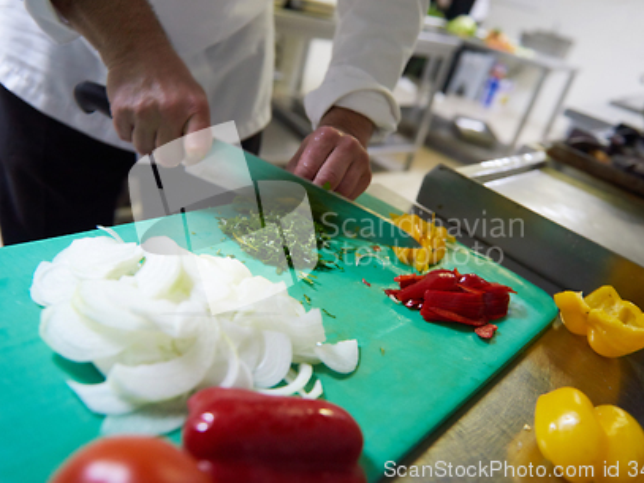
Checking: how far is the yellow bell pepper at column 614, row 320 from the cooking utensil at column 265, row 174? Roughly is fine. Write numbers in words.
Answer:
two hundred eighty-five millimetres
